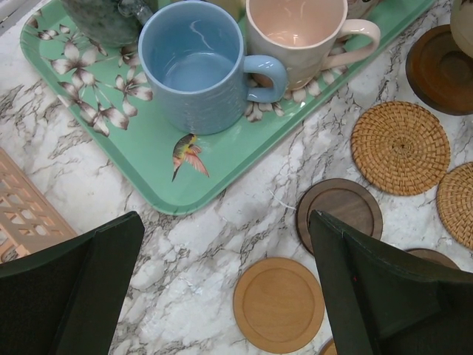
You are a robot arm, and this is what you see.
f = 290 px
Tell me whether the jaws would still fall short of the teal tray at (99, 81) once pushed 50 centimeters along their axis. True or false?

False

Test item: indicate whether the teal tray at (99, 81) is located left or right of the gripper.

Left.

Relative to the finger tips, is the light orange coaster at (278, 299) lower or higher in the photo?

In the photo, the light orange coaster at (278, 299) appears lower than the finger tips.

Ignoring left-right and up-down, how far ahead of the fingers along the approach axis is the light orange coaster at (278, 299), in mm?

The light orange coaster at (278, 299) is 12 millimeters ahead.

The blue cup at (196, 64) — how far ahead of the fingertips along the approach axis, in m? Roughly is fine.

About 0.23 meters along the axis.

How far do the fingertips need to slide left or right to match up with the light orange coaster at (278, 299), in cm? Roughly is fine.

From here, 5 centimeters to the right.

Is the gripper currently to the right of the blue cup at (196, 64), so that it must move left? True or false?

True

